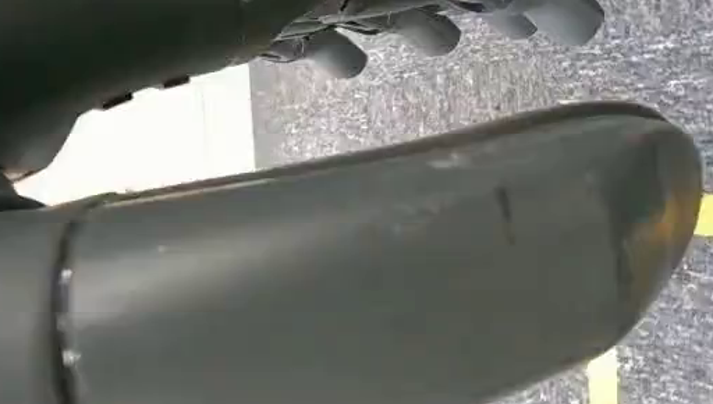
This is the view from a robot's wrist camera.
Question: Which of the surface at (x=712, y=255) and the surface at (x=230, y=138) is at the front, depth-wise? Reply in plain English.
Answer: Closer: the surface at (x=712, y=255)

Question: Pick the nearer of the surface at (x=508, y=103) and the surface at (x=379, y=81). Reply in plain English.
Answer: The surface at (x=508, y=103), by the look of it.

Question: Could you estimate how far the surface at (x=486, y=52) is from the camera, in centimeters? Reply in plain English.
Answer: That's 84.2 cm.

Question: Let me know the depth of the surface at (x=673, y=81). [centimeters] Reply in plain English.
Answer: About 61.3 cm from the camera.

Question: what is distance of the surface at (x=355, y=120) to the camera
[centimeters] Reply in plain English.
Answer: Its depth is about 116.1 cm.

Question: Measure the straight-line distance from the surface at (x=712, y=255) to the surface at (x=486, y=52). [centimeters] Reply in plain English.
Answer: That's roughly 41.7 cm.

